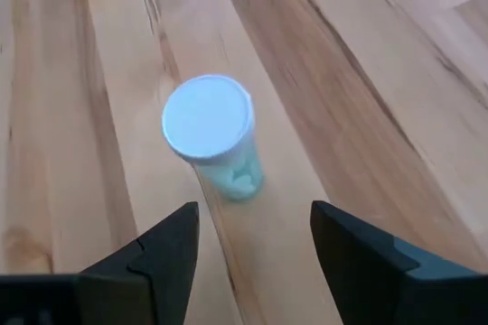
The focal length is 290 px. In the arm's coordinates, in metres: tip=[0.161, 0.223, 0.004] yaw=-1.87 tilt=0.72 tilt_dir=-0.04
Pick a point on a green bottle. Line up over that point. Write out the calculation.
Green bottle: pixel (212, 131)
Spot straight below the gripper: (267, 221)
Offset right in the picture: about -0.010 m
Offset up in the picture: about 0.018 m
Picture right, in the arm's axes = (cos(yaw), sin(yaw)) = (cos(-1.87), sin(-1.87)) = (-0.295, -0.956)
Picture up, in the arm's axes = (-sin(yaw), cos(yaw)) = (0.956, -0.295)
Move = offset right * picture right + offset up * picture up = -0.010 * (-0.295, -0.956) + 0.018 * (0.956, -0.295) = (0.020, 0.004) m
New position = tip + move = (0.161, 0.223) + (0.020, 0.004) = (0.181, 0.227) m
Length of the move = sqrt(0.020^2 + 0.004^2) = 0.02040 m
Lined up before the move (within 0.02 m)? 0.02040 >= 0.02, so no
